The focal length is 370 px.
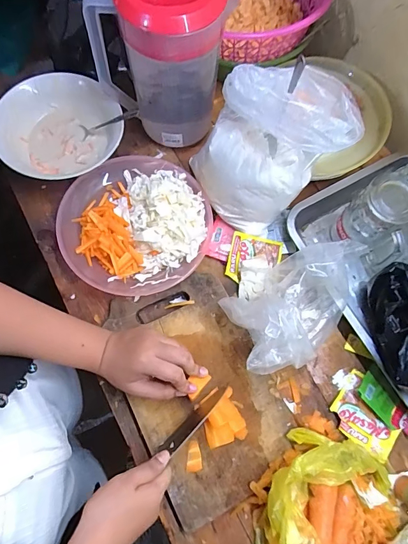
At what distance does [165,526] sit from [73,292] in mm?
322

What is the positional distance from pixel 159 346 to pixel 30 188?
32.5 cm

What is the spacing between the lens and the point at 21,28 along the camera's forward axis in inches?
44.69

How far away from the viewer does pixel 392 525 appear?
44.3 centimetres

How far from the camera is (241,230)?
0.546m

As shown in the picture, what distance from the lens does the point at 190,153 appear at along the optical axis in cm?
61.0

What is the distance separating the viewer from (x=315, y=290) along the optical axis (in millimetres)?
444

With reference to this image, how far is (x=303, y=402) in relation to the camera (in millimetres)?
504

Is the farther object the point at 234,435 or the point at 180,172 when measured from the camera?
the point at 180,172

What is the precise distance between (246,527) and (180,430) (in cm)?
14.3

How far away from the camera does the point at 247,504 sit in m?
0.454

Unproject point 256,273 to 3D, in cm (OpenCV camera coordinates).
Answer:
(7.4, 0.2, 52.4)

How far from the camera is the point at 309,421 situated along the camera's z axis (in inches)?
19.42

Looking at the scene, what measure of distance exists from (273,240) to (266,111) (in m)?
0.196

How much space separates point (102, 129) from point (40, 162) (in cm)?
10.9

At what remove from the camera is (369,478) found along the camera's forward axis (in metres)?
0.467

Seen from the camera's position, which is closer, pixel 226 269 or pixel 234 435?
pixel 234 435

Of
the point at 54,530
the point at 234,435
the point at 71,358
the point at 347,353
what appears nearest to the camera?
the point at 54,530

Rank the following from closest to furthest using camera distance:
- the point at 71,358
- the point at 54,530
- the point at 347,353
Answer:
1. the point at 54,530
2. the point at 71,358
3. the point at 347,353

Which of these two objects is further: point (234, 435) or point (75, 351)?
point (234, 435)

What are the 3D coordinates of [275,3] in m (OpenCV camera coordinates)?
(0.122, -0.463, 0.637)

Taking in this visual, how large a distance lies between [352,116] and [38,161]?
45.0 centimetres

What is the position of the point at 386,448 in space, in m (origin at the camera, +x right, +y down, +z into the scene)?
(0.233, 0.225, 0.473)
